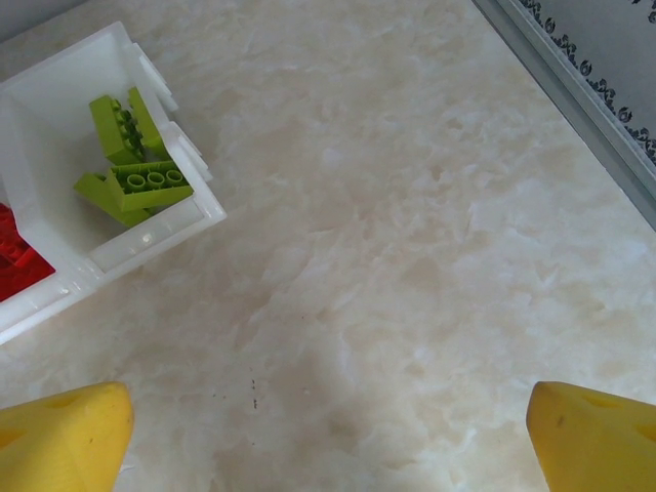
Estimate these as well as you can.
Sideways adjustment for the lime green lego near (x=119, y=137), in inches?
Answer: left 7.2
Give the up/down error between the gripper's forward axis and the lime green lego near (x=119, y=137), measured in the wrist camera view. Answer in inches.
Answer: up 0.3
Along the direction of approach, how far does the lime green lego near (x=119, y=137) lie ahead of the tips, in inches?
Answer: 11.4
